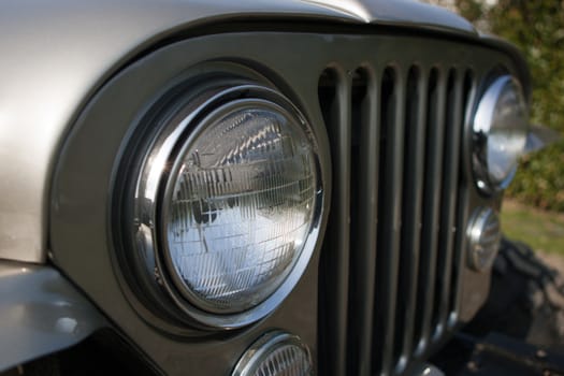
The real-world width of the headlight housing at pixel 227,205 is close to 20.3 centimetres.
The image puts the chrome trim ring at pixel 160,192 at a depth of 69.3 centimetres.
For the chrome trim ring at pixel 160,192, the width is 18.6 centimetres.
